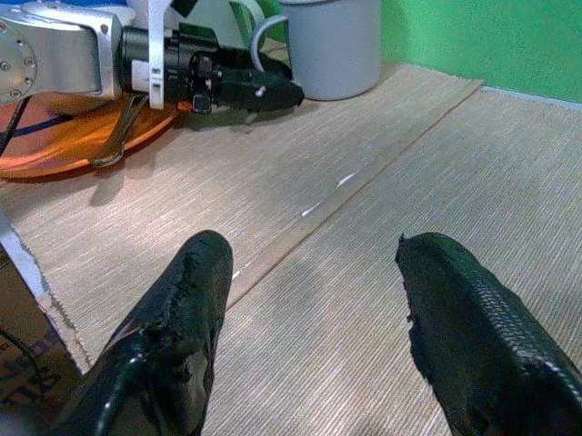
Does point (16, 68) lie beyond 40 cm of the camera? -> no
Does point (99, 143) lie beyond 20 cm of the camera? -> yes
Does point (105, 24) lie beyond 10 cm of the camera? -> yes
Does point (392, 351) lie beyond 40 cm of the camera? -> no
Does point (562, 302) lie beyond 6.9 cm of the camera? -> yes
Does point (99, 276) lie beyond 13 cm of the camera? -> yes
